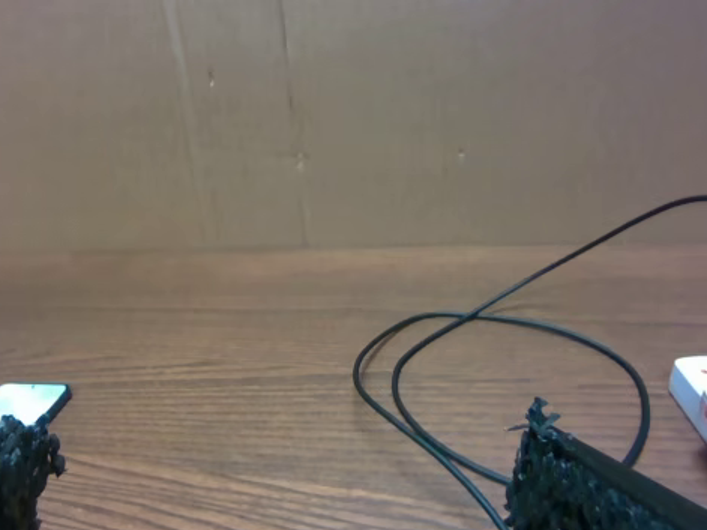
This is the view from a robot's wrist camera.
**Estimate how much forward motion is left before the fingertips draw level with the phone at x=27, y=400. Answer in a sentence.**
The phone at x=27, y=400 lies ahead of the gripper tips, along the gripper axis, by 25.8 centimetres.

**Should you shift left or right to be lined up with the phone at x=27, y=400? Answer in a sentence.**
With the gripper as reference, the phone at x=27, y=400 sits to the left.

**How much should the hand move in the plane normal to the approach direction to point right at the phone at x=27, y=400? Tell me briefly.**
It's 22.3 centimetres left and 20.5 centimetres down.

